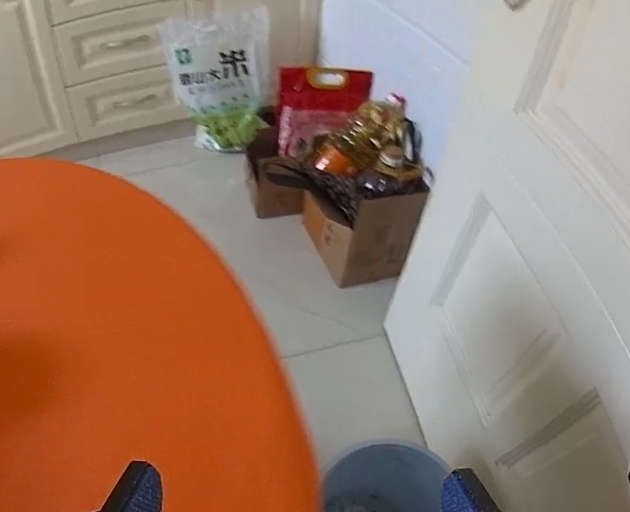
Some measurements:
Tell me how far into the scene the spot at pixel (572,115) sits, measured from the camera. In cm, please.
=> 45.2 centimeters.
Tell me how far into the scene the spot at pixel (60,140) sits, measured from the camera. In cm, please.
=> 140.7 centimeters.
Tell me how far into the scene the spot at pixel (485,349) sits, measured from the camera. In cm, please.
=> 69.4 centimeters.
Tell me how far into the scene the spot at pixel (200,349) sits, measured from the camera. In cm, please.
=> 23.1 centimeters.
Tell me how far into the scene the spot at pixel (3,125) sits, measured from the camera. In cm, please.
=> 126.7 centimeters.
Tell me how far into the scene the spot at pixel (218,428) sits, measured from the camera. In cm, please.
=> 20.1 centimeters.
